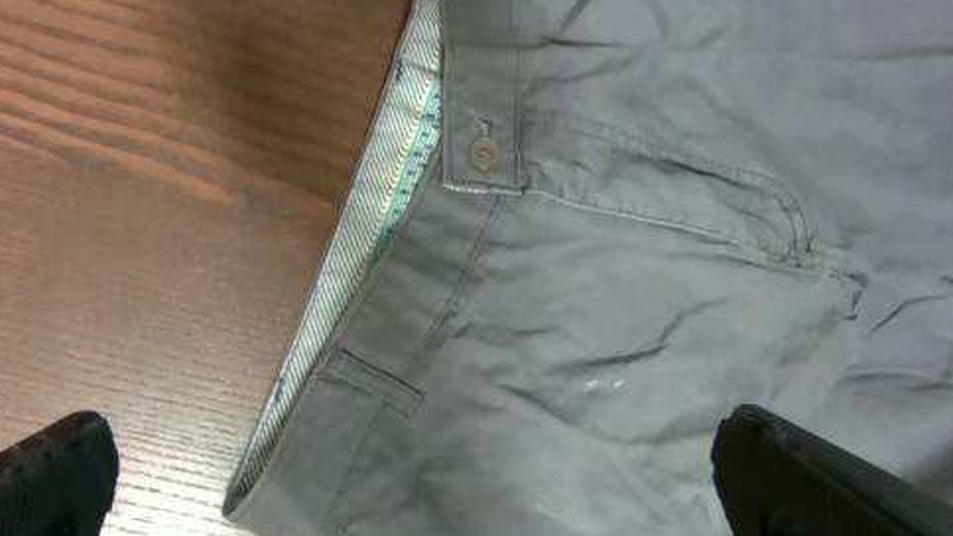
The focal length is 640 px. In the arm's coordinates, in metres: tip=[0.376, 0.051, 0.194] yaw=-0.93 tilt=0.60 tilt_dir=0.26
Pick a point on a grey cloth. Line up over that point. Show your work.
Grey cloth: at (733, 227)
Where the gripper would land: (303, 331)
Offset right in the image: about 0.212 m
Offset up in the image: about 0.052 m
Image right, in the arm's axes = (cos(yaw), sin(yaw)) = (cos(-0.93), sin(-0.93)) = (0.598, -0.802)
Image up, in the arm's axes = (-sin(yaw), cos(yaw)) = (0.802, 0.598)
Move = offset right * image right + offset up * image up = 0.212 * (0.598, -0.802) + 0.052 * (0.802, 0.598) = (0.168, -0.139) m
Target = tip + move = (0.376, 0.051) + (0.168, -0.139) = (0.544, -0.088) m
Length of the move = sqrt(0.168^2 + (-0.139)^2) = 0.218 m
Lined up to begin with (within 0.02 m)? 0.218 >= 0.02, so no
